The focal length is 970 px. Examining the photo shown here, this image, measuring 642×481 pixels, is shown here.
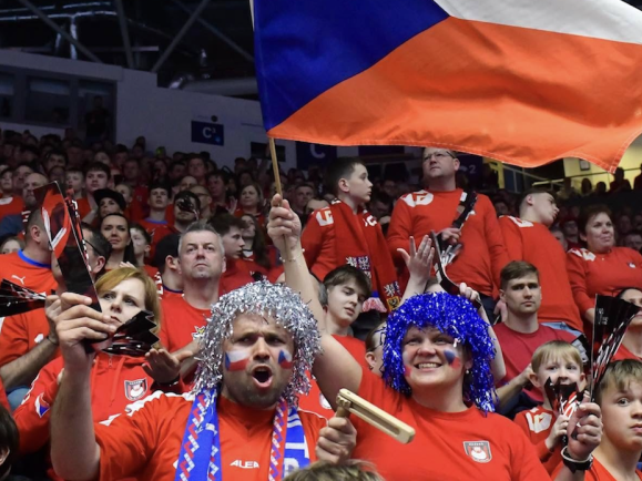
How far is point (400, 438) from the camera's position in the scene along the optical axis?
2.25 meters

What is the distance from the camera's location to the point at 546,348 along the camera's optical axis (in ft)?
14.7

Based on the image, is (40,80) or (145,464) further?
(40,80)

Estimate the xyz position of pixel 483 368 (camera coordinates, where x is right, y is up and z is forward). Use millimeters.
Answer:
(571, -449, 3388)

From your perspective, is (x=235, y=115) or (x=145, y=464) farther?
(x=235, y=115)

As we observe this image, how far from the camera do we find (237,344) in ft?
10.3

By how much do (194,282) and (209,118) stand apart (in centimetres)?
1180

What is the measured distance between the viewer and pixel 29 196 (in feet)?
24.4

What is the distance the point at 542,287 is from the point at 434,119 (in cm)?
303

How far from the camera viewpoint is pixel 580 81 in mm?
3619

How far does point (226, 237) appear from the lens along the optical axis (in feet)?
21.6

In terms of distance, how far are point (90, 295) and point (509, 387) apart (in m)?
2.65

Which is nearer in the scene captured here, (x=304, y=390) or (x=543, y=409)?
(x=304, y=390)

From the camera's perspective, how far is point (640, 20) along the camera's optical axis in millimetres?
3587

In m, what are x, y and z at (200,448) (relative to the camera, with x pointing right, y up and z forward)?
(-0.37, -0.64, 2.97)

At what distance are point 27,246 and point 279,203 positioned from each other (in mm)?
2329

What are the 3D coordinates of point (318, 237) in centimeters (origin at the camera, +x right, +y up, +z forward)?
(-2, 2, 659)

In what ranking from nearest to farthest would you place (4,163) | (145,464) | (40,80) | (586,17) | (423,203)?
(145,464)
(586,17)
(423,203)
(4,163)
(40,80)

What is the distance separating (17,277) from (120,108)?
1122cm

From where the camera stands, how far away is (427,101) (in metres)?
3.71

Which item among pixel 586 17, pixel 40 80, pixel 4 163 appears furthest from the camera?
pixel 40 80

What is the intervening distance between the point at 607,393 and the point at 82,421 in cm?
245

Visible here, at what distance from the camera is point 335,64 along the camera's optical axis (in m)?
3.67
